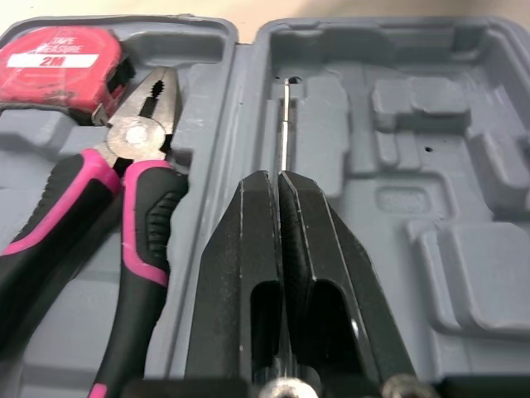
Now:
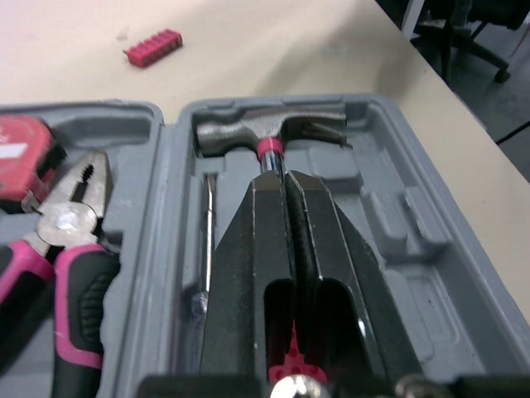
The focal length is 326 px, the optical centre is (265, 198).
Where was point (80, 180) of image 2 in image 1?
[150, 95]
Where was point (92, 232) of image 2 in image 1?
[160, 149]
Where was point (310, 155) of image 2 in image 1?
[408, 85]
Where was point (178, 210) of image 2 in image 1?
[253, 132]
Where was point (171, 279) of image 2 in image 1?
hidden
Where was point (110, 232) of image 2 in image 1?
[179, 150]
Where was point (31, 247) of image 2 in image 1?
[101, 157]
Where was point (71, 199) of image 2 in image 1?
[140, 114]
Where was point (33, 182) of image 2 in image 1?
[103, 93]
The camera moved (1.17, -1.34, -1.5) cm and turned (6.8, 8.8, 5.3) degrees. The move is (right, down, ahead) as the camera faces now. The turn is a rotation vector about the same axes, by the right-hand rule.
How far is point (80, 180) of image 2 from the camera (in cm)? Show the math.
In image 1: (150, 95)
Lens distortion: small
Without the rotation = (150, 95) rotated by (-6.8, -8.8, -5.3) degrees = (87, 144)
Parallax in y = 144 - 180 = -36 px
Pixels from centre = 144 - 198 = -54 px
Depth = (focal length · move down - pixels from centre · move ahead) / parallax = (326 · (-1.34) - (-54) · (-1.5)) / (-36) = (-436.84 - 81) / (-36) = -517.84 / (-36) = 14.4 cm
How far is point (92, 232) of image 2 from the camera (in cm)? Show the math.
In image 1: (160, 149)
Lens distortion: small
Without the rotation = (160, 149) rotated by (-6.8, -8.8, -5.3) degrees = (100, 199)
Parallax in y = 199 - 232 = -33 px
Pixels from centre = 199 - 198 = 1 px
Depth = (focal length · move down - pixels from centre · move ahead) / parallax = (326 · (-1.34) - 1 · (-1.5)) / (-33) = (-436.84 - (-1.5)) / (-33) = -435.34 / (-33) = 13.2 cm
